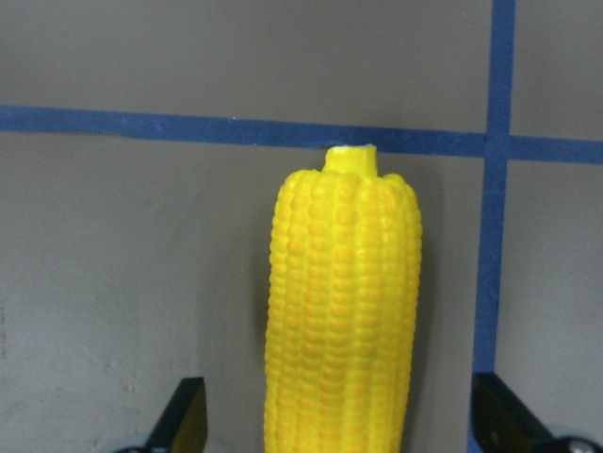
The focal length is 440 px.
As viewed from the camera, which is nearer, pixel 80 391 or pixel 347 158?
pixel 347 158

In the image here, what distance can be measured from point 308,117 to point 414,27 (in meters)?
0.05

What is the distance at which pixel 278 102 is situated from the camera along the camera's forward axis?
168 mm

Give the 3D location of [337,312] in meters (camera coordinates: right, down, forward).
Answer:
(0.011, 0.026, 0.133)

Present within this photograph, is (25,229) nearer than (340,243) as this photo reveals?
No

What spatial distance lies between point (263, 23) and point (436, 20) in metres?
0.07

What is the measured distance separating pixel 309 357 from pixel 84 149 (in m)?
0.11

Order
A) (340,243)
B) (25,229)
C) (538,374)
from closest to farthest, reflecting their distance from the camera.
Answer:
(340,243) < (25,229) < (538,374)

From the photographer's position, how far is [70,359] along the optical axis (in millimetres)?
168

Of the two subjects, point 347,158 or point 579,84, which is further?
point 579,84

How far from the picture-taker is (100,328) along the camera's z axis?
0.551 ft

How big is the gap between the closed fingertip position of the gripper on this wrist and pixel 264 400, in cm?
3.4

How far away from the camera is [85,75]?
0.16 meters

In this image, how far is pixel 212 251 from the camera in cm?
17.0

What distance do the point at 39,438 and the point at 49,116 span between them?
123mm

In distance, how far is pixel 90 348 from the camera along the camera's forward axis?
16.8cm

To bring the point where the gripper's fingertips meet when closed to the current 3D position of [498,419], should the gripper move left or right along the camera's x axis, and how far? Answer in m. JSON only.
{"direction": "right", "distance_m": 0.044}

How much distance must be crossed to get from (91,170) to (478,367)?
0.568 feet

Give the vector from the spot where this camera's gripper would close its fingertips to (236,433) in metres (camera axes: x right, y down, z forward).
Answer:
(-0.039, 0.025, 0.015)

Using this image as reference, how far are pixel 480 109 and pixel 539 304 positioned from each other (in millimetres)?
85

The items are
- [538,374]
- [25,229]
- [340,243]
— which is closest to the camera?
[340,243]

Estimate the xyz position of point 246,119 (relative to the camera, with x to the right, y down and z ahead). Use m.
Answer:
(-0.022, -0.042, 0.168)

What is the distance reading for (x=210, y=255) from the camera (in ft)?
0.56

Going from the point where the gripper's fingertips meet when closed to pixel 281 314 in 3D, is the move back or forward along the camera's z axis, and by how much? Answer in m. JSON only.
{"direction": "back", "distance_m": 0.020}

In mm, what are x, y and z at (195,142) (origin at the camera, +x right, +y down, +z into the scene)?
(-41, -32, 167)

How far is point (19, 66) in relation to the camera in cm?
15.9

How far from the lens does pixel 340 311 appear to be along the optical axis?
0.13 meters
